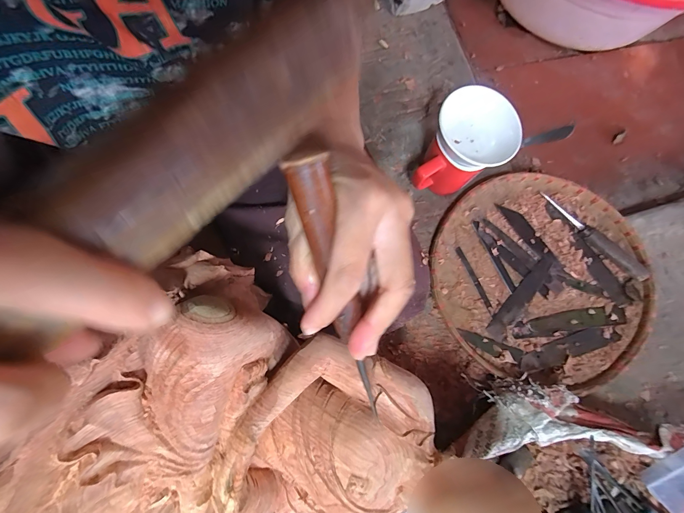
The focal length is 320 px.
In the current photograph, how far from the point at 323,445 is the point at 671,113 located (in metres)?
0.811

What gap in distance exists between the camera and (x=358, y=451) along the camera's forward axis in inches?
8.45

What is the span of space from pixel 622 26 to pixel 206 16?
0.702 meters

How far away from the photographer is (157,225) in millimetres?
91

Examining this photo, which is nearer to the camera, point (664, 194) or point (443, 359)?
point (443, 359)

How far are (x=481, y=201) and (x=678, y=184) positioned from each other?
0.362 m

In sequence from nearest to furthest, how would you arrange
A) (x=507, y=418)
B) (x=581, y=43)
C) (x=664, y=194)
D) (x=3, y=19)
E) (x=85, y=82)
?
(x=3, y=19)
(x=85, y=82)
(x=507, y=418)
(x=664, y=194)
(x=581, y=43)

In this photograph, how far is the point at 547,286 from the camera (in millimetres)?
433

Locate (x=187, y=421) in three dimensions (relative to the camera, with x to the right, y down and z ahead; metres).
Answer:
(-0.081, 0.086, 0.165)

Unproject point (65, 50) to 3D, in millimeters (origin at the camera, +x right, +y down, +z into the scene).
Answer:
(-149, -111, 170)

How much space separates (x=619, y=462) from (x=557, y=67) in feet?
2.118

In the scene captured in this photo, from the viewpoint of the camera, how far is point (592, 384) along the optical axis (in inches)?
15.32

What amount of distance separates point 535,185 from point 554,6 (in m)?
0.330

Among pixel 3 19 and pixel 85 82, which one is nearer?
pixel 3 19

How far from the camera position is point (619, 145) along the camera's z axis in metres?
0.545

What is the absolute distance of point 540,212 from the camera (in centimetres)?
45.6

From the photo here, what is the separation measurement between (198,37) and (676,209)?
65.2 centimetres

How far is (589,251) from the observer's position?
44.2cm

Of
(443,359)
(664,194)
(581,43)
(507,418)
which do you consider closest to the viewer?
(507,418)

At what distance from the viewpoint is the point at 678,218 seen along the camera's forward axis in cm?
45.7

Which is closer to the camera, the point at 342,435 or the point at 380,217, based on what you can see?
the point at 380,217

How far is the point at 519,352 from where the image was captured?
1.326ft

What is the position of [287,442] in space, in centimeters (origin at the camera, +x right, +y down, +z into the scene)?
(-3.9, 13.5, 22.8)
